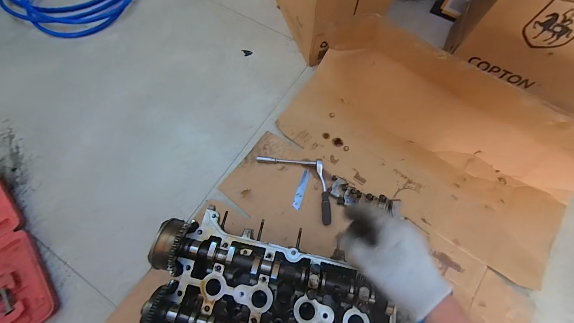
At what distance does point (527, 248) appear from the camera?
0.537m

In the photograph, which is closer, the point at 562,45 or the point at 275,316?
the point at 275,316

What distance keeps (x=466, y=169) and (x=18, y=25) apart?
1.317 meters

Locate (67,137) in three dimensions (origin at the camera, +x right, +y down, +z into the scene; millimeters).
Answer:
(-552, -60, 632)

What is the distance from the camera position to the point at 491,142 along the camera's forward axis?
1.966ft

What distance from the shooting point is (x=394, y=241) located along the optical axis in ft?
0.974

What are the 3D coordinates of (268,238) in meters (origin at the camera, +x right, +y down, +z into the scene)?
(-0.039, 0.166, 0.541)

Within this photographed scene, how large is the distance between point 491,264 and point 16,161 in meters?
1.105

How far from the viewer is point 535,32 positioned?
52.1 centimetres

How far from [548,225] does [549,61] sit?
362mm

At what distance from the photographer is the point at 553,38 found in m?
0.512

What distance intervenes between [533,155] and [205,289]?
764mm

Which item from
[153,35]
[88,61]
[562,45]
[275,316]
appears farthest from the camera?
[153,35]

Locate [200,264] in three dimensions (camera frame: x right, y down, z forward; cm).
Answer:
(-14.2, 17.0, 41.4)

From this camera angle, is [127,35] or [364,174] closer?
[364,174]

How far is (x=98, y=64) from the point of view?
2.301 ft

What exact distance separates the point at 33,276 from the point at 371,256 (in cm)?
65.4

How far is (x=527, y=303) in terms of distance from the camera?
49.6 centimetres

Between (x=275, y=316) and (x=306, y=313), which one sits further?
(x=275, y=316)

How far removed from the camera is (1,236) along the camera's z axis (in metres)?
0.520

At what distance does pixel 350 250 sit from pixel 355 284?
0.093m

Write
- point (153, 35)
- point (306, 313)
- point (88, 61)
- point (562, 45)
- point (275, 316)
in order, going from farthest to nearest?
point (153, 35)
point (88, 61)
point (562, 45)
point (275, 316)
point (306, 313)

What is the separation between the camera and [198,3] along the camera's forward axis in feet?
2.867
